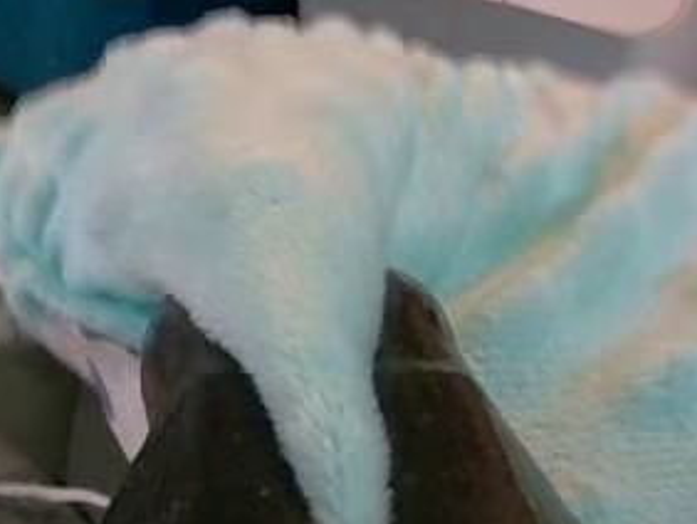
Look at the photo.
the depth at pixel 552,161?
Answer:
13.0 cm
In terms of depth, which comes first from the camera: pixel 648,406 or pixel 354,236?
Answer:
pixel 354,236
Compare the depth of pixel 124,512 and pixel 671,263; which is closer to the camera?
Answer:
pixel 124,512
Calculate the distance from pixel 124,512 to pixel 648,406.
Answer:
6.3 cm
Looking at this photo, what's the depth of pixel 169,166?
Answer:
9.3 cm
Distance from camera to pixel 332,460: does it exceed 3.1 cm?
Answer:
yes
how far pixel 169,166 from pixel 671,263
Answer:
6.3 cm
